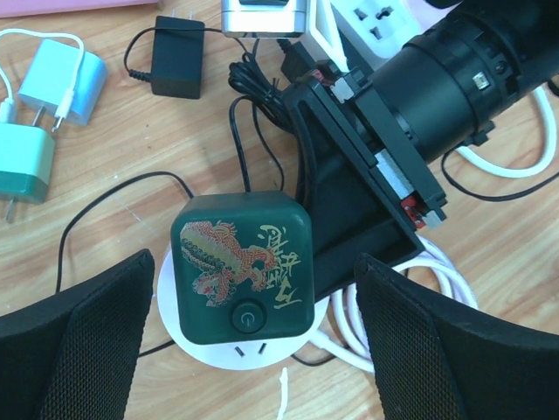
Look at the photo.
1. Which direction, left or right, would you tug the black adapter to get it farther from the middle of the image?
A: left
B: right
A: left
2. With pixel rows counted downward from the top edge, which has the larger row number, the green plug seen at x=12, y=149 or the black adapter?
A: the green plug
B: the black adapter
A: the green plug
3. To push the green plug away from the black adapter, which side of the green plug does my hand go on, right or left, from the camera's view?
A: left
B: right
B: right
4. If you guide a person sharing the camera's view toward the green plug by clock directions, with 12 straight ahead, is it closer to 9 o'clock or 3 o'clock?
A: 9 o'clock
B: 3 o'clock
A: 9 o'clock
